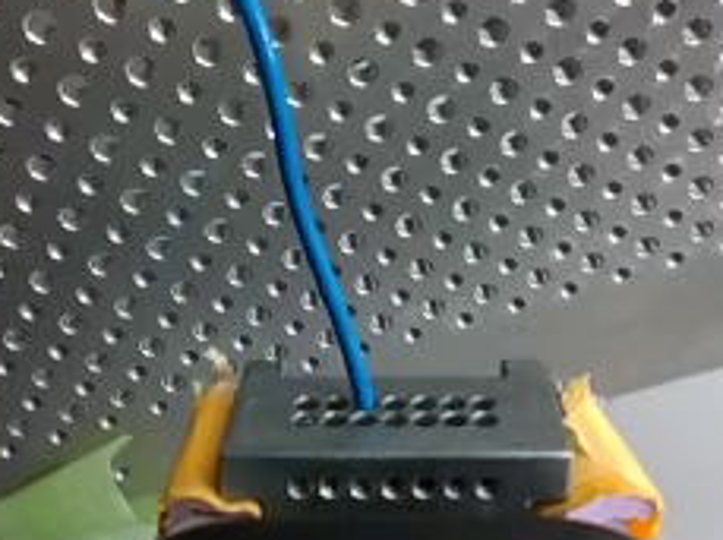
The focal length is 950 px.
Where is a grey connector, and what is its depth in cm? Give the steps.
Position in the image: (399, 427)
Edges: (225, 438), (566, 438)
Apparent span = 566 - 225 = 341 px
Physical span ≈ 4.0 cm
Depth = focal length · physical span / apparent span = 950 · 4.0 / 341 = 11.1 cm
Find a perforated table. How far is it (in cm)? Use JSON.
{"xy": [680, 118], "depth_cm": 31.0}
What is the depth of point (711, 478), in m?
0.45
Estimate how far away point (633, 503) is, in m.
0.11
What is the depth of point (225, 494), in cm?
11.2
